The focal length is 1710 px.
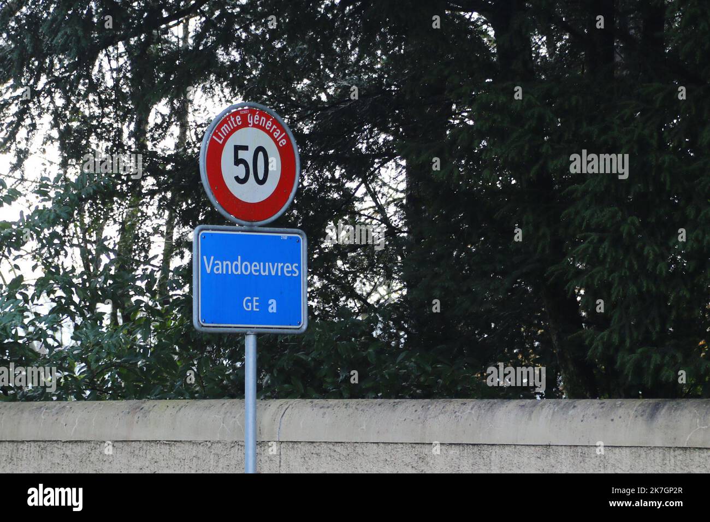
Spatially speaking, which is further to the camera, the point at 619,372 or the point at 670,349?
the point at 619,372

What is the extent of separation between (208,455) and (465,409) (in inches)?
58.6

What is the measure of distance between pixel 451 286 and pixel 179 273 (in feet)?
7.23

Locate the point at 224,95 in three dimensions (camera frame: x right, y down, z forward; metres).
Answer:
(-1.36, -1.73, 17.84)

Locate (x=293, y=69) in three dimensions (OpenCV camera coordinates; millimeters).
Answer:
(-582, -1803, 16016)

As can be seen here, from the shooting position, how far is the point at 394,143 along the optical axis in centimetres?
1448

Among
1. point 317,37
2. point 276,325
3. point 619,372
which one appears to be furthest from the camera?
point 317,37

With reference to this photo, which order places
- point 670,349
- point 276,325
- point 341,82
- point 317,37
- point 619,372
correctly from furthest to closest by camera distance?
point 341,82, point 317,37, point 619,372, point 670,349, point 276,325

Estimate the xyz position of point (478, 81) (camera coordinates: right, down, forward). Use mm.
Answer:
(952, -1380, 13117)

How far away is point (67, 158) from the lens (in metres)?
16.8

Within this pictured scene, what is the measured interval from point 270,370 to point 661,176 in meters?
4.13

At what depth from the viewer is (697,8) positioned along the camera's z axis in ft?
32.7

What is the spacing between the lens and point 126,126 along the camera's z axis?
17437 millimetres

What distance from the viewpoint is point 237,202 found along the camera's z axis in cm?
673

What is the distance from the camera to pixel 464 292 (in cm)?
1410

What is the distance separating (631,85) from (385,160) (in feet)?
17.9

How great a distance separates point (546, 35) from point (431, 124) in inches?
67.2

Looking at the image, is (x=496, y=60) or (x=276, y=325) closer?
(x=276, y=325)

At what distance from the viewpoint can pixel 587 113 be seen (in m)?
12.1

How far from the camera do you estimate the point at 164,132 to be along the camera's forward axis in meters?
17.7

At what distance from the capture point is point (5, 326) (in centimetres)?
1212

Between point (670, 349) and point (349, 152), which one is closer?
point (670, 349)

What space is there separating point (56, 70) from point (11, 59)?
630 millimetres
